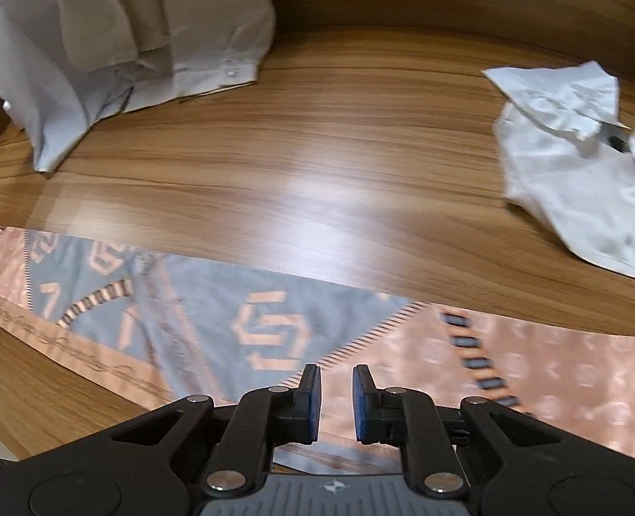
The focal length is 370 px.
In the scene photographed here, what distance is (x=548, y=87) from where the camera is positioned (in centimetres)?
29.4

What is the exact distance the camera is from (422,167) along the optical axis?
0.291 metres

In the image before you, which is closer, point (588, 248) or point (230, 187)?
point (588, 248)

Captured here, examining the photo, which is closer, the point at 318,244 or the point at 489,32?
the point at 318,244

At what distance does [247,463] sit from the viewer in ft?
0.195

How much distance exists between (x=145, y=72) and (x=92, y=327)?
13.86 inches

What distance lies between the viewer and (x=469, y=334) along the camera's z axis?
0.742 feet

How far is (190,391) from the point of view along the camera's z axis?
244mm

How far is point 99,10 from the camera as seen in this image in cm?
33.7

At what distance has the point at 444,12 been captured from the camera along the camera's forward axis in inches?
14.15

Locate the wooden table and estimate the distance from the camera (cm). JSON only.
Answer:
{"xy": [346, 150], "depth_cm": 31.4}

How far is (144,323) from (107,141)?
0.271 metres

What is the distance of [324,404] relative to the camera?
225 mm

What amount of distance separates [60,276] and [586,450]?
0.423m

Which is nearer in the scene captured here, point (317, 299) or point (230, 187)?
point (317, 299)

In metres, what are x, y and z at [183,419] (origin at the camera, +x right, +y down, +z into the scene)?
(-0.032, 0.037, 0.076)

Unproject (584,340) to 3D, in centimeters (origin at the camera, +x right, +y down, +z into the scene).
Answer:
(18.6, 5.5, 20.5)

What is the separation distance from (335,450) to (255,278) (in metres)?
0.135
